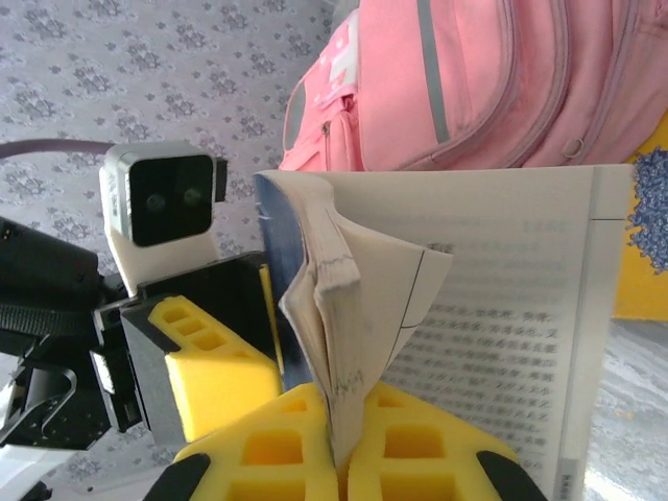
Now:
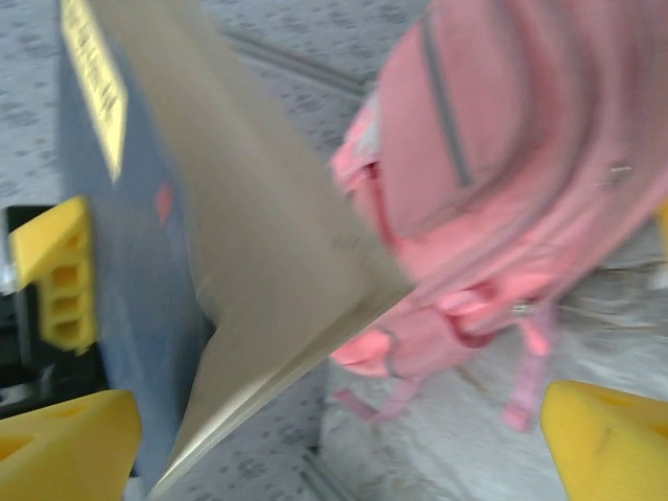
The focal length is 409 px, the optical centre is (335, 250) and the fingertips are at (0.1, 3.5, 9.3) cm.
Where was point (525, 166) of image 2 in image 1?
[499, 129]
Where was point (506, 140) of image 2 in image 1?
[486, 102]
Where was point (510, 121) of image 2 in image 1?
[493, 83]
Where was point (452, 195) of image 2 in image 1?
[428, 149]
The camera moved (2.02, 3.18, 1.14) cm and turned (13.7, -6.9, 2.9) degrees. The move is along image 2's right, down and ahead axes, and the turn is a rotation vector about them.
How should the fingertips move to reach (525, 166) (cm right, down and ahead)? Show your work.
Same point in image 1: (499, 129)
Lens distortion: small
With the camera's turn undone = (499, 129) rotated by (-13.7, 6.9, -2.9) degrees = (547, 217)
Parallax in y = 217 − 166 = 51 px
Pixels from centre = 217 − 250 = -33 px
Depth = (focal length × move down − pixels from centre × move ahead) / parallax = (409 × 3.18 − (-33) × 1.14) / 51 = (1300.62 − (-37.62)) / 51 = 1338.24 / 51 = 26.2 cm
Right of the camera = (x − centre x) × depth / focal length = (525 − 335) × 26.2 / 409 = 12.2 cm
Down from the camera = (y − centre y) × depth / focal length = (166 − 250) × 26.2 / 409 = -5.4 cm
From the fingertips = (right, down, depth) − fingertips = (12.2, -5.4, 26.2) − (0.1, 3.5, 9.3) = (12.1, -8.9, 16.9) cm
If I closed now, would that point be between the fingertips? no
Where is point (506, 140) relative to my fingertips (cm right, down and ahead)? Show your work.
Same point in image 1: (486, 102)
Lens distortion: small
With the camera's turn undone = (486, 102) rotated by (-13.7, 6.9, -2.9) degrees = (529, 193)
Parallax in y = 193 − 140 = 53 px
Pixels from centre = 193 − 250 = -57 px
Depth = (focal length × move down − pixels from centre × move ahead) / parallax = (409 × 3.18 − (-57) × 1.14) / 53 = (1300.62 − (-64.98)) / 53 = 1365.6 / 53 = 25.8 cm
Right of the camera ≈ 10.9 cm
Down from the camera ≈ -7.0 cm
From the fingertips = (right, down, depth) − fingertips = (10.9, -7.0, 25.8) − (0.1, 3.5, 9.3) = (10.8, -10.5, 16.5) cm
If I closed now, would that point be between the fingertips? no
